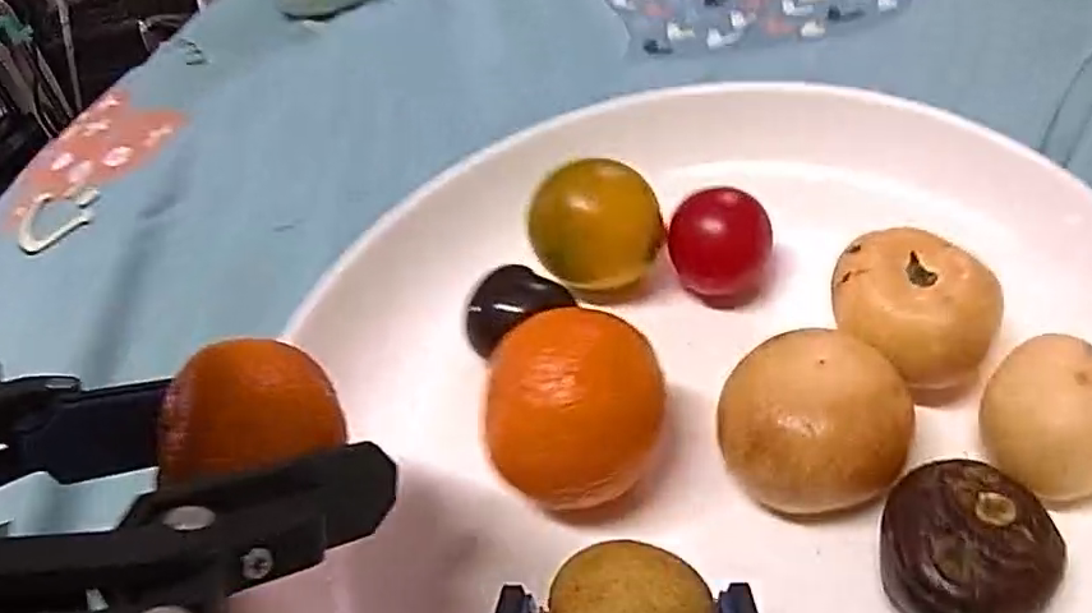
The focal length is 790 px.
If a robot used the orange at [574, 386]'s position as its estimate of where the small tan round fruit at [815, 414] is, which way would that estimate be off in the image, left or right? -> Left.
Does nudging the orange at [574, 386] on its right side, as the camera sees it, move it farther or closer, relative to the small tan round fruit at [815, 414]? -> Farther.
